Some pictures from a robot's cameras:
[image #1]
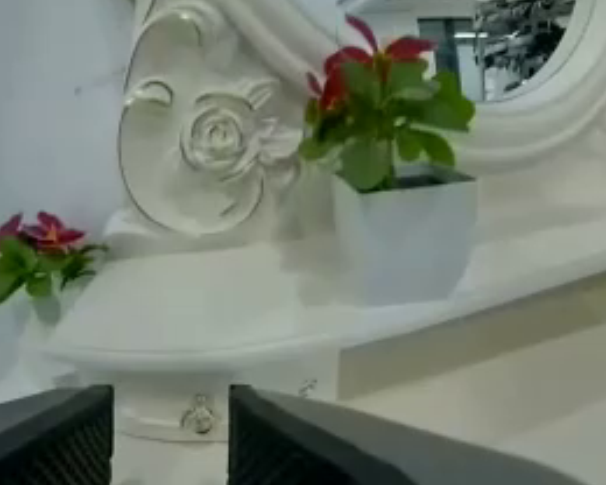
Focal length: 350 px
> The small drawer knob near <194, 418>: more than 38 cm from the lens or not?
No.
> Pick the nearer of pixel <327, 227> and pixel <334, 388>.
Pixel <334, 388>.
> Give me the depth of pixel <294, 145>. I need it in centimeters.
27.3 cm.
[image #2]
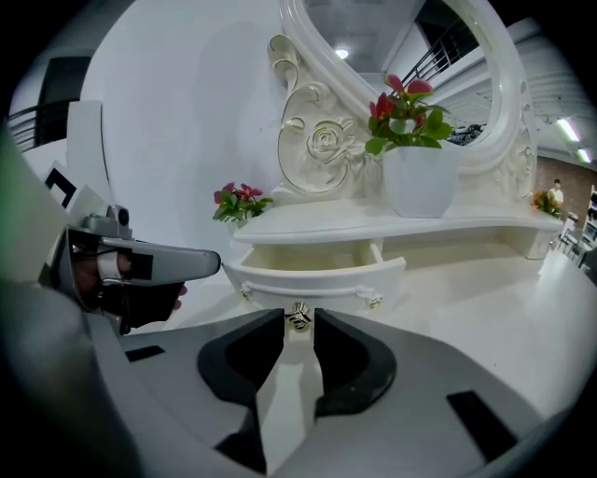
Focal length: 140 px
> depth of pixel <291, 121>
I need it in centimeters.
18.9 cm.
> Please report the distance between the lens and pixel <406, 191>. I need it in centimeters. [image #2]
11.0 cm.
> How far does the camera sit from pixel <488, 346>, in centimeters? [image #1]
29.9 cm.
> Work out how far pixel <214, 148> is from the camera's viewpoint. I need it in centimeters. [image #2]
26.8 cm.
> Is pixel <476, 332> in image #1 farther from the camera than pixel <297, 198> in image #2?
Yes.
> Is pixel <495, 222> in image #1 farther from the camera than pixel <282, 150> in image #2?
Yes.
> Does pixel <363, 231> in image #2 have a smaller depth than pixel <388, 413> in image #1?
Yes.
